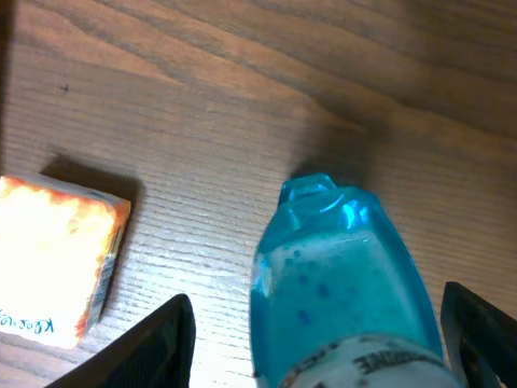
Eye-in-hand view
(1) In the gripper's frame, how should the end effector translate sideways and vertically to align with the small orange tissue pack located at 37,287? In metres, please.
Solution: 0.124 m to the left, 0.034 m down
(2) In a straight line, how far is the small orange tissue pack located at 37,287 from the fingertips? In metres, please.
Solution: 0.140 m
